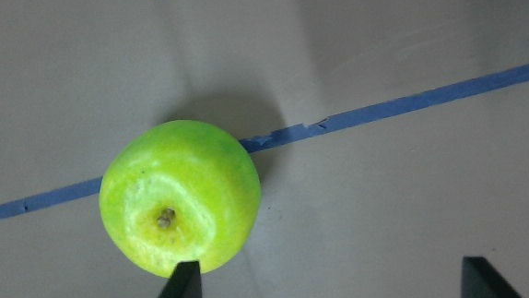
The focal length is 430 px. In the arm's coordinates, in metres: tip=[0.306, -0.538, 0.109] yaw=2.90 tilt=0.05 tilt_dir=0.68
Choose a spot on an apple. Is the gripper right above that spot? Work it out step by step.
Apple: pixel (179, 197)
Where the gripper would land: (321, 179)
Gap right in the image: about -0.071 m
Gap up in the image: about 0.010 m, after correcting for the viewing angle (in raw pixels, the point is below the landing spot)
Image right, in the arm's axes = (cos(yaw), sin(yaw)) = (cos(2.90), sin(2.90)) = (-0.971, 0.239)
Image up, in the arm's axes = (-sin(yaw), cos(yaw)) = (-0.239, -0.971)
Move = gap right * image right + gap up * image up = -0.071 * (-0.971, 0.239) + 0.010 * (-0.239, -0.971) = (0.067, -0.027) m
Target = tip + move = (0.306, -0.538) + (0.067, -0.027) = (0.373, -0.565) m
Length of the move = sqrt(0.067^2 + (-0.027)^2) = 0.072 m
Lined up (within 0.02 m)? 0.072 >= 0.02, so no
